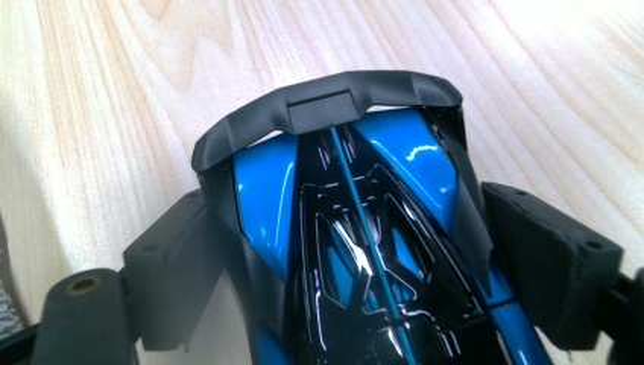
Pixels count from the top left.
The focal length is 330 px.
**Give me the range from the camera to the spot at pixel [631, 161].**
112 mm

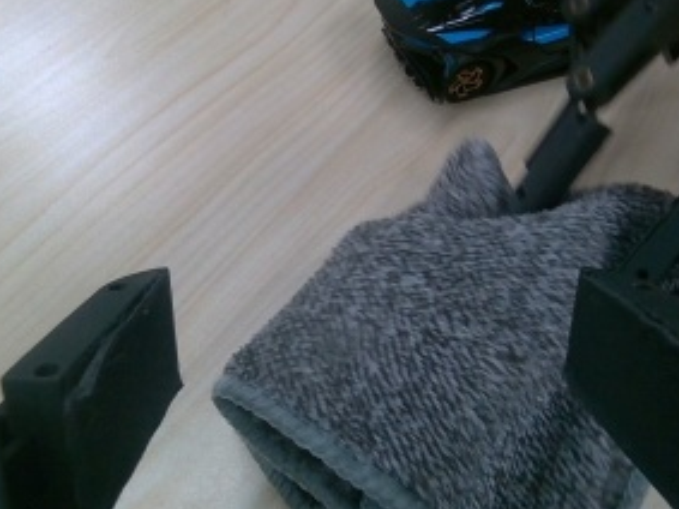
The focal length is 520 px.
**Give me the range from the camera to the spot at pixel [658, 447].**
69 mm

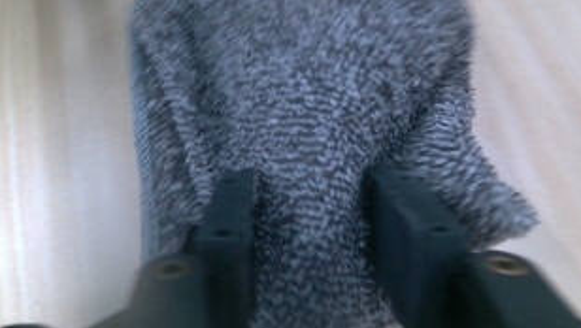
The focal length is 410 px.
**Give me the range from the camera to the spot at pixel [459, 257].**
71 mm

